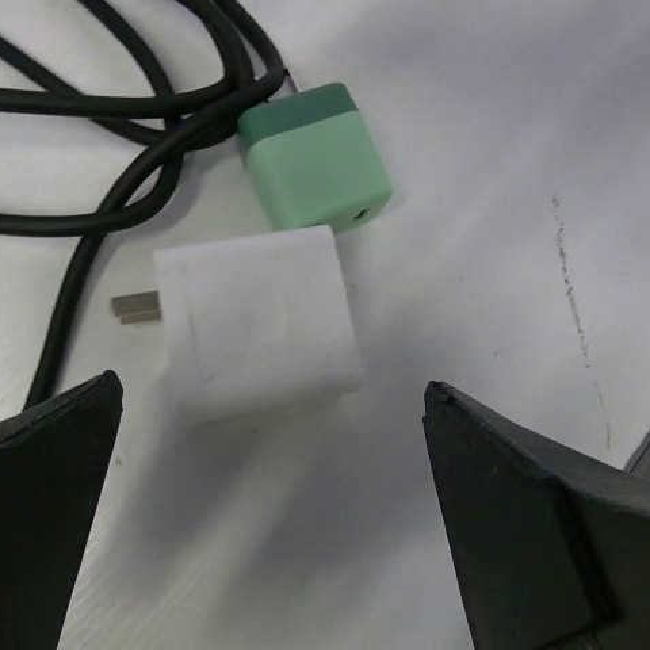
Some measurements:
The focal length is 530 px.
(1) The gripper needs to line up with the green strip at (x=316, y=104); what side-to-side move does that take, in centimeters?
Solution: 1.3 cm right
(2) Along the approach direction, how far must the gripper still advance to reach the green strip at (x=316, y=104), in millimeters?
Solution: 88 mm
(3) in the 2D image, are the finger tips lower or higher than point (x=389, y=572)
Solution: higher
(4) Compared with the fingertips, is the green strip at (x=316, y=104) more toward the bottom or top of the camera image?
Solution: top
